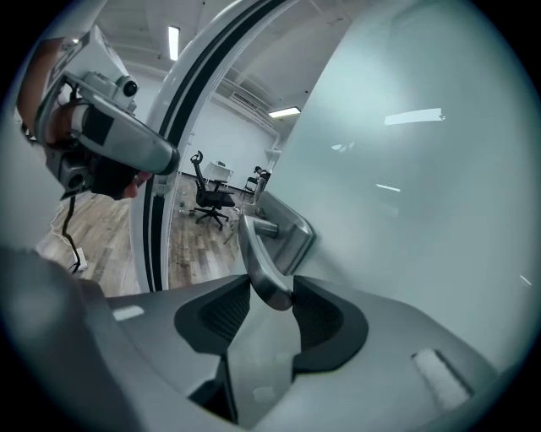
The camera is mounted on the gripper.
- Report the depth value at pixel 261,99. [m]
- 3.14 metres.
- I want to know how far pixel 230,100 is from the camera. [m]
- 3.06 metres.
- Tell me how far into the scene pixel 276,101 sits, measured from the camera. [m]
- 3.05 metres.
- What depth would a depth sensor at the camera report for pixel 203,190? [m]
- 1.84 metres.
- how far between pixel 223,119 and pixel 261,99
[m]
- 1.36 metres.
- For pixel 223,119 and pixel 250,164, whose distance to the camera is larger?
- Pixel 250,164.
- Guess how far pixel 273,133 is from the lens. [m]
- 4.28 metres.
